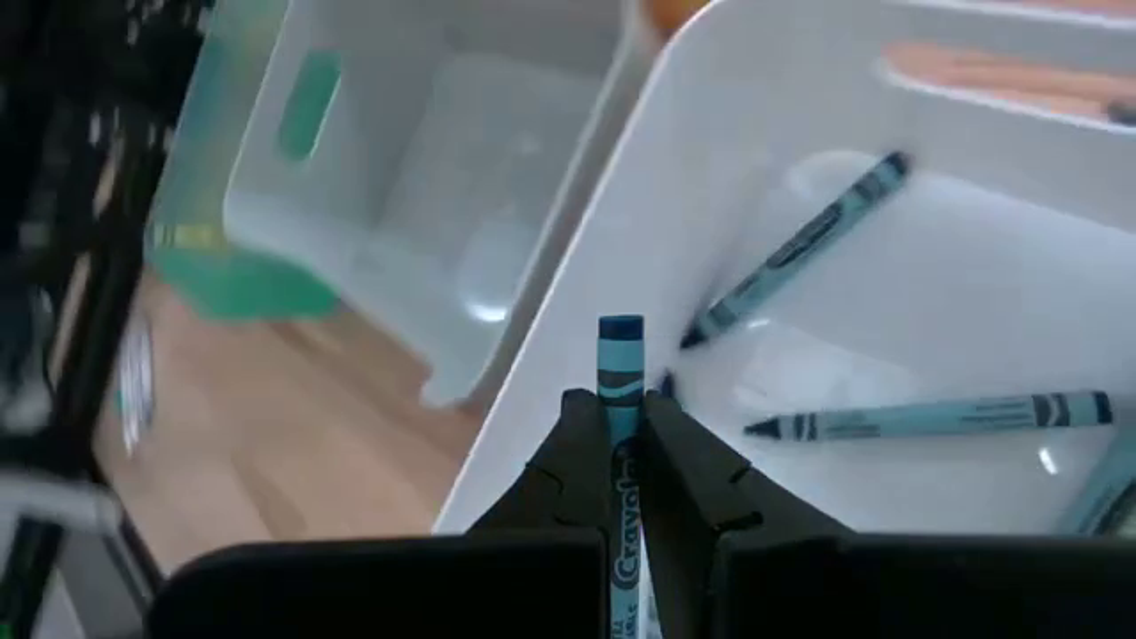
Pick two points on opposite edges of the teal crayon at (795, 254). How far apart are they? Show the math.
True span ≈ 9.2 cm
Opposite edges: (684, 348), (908, 159)
Apparent span = √((908 - 684)² + (348 - 159)²) = 293 px
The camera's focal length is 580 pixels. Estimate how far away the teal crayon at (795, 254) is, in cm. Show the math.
Depth = focal length · true span / apparent span = 580 · 9.2 / 293 = 18.2 cm
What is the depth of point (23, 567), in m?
0.562
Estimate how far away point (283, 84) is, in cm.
27.0
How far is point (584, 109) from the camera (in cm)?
25.5
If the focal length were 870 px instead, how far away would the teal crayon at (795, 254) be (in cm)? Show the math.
Depth = focal length · true span / apparent span = 870 · 9.2 / 293 = 27.3 cm
